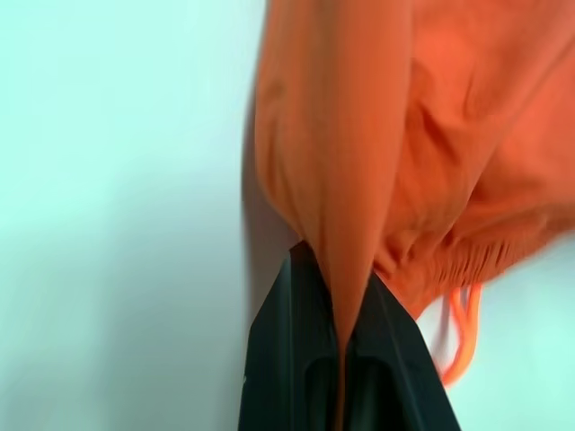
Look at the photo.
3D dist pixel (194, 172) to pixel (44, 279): 47 millimeters
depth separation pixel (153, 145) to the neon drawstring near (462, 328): 38 millimeters
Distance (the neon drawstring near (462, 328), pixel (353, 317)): 95 millimeters
